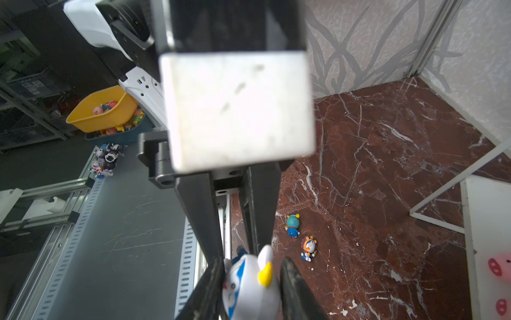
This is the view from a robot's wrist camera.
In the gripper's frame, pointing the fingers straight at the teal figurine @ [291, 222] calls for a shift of 4.2 inches right and 9.1 inches down.
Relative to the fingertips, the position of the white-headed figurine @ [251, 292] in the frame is lower.
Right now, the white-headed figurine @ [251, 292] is 0.6 inches from the gripper tips.
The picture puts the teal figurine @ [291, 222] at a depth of 17.0 inches.
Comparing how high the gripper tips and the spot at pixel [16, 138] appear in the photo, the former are lower.
